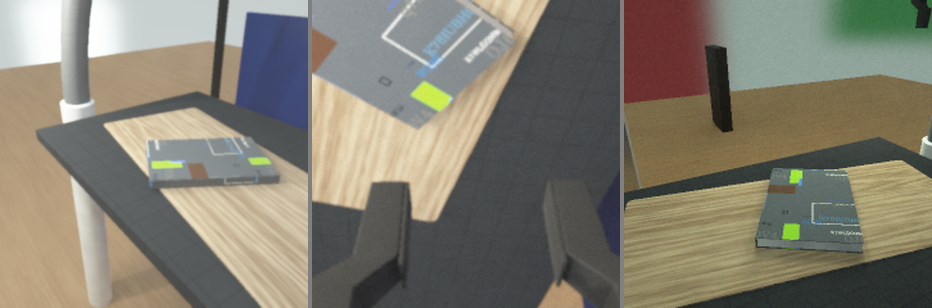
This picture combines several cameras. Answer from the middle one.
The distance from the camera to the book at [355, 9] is 405 mm.
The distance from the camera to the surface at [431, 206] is 665 mm.
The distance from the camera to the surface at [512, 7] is 423 mm.
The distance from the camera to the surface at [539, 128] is 546 mm.
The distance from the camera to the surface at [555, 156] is 584 mm.
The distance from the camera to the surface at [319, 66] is 453 mm.
